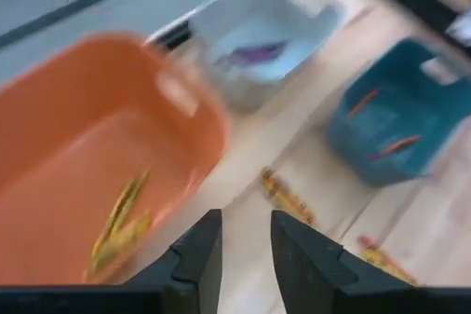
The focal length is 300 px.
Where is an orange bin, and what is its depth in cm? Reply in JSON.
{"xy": [30, 161], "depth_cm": 34.3}
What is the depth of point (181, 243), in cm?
7.7
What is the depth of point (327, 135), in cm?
41.9
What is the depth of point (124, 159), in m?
0.38
